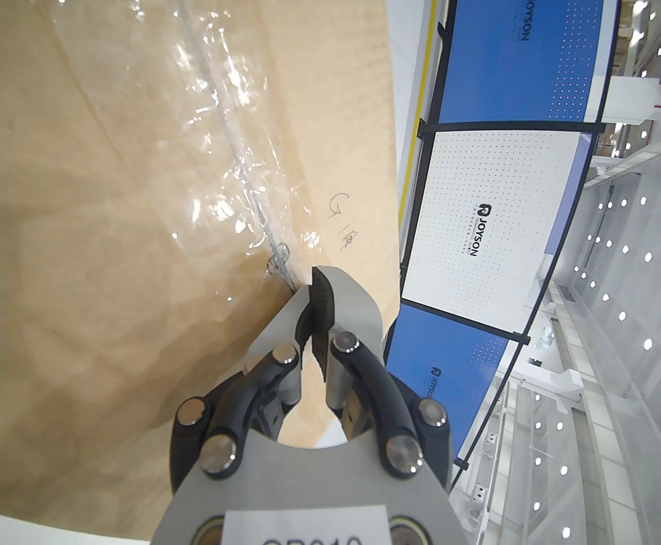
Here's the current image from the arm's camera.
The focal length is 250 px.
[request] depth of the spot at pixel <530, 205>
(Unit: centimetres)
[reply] about 169.8 cm
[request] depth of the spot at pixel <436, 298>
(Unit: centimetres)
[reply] about 228.6 cm
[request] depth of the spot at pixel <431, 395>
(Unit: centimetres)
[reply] about 248.5 cm
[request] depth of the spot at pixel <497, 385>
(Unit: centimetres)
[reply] about 211.9 cm
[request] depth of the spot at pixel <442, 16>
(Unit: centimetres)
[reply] about 178.4 cm
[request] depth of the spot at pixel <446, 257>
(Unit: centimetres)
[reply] about 215.7 cm
